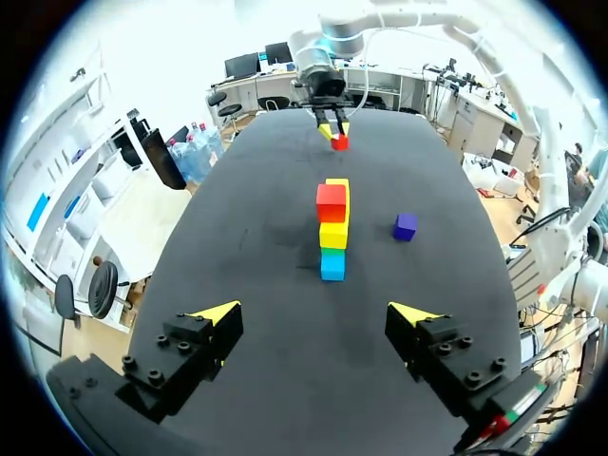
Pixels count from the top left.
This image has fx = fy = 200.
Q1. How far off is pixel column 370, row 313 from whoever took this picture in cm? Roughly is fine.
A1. approximately 24cm

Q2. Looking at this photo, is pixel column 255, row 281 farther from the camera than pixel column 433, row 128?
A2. nope

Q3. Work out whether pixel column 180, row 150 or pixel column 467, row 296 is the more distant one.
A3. pixel column 180, row 150

